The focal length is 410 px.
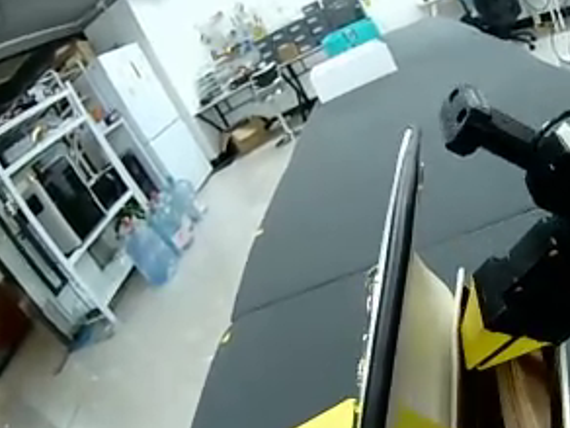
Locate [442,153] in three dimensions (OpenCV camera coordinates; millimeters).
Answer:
(264, -108, 666)

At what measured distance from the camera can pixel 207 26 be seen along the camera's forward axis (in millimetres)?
5510

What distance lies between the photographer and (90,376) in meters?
2.626

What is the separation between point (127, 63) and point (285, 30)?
80.60 inches

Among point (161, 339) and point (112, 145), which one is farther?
point (112, 145)

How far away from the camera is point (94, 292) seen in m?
3.321

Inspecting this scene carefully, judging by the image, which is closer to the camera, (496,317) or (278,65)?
(496,317)

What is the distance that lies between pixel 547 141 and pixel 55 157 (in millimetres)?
4149

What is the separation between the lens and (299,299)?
0.534m

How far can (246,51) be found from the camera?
5443mm

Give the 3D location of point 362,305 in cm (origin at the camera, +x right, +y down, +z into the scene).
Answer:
(8.6, 10.4, 45.6)

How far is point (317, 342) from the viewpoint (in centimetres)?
44.5

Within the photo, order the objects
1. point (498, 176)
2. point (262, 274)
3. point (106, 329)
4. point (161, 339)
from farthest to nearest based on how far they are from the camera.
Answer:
point (106, 329)
point (161, 339)
point (262, 274)
point (498, 176)

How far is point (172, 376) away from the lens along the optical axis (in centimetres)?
205.5

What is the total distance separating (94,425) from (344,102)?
88.10 inches

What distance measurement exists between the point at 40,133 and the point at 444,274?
3957 millimetres

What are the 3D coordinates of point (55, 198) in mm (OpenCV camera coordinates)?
(-2034, -185, 3239)

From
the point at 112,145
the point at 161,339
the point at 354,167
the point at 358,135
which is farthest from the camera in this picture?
the point at 112,145

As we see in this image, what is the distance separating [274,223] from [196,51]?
5.606 metres

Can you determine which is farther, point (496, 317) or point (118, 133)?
point (118, 133)

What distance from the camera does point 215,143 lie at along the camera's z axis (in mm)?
5732

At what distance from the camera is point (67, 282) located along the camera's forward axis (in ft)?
9.790

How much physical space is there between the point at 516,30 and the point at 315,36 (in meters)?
2.490
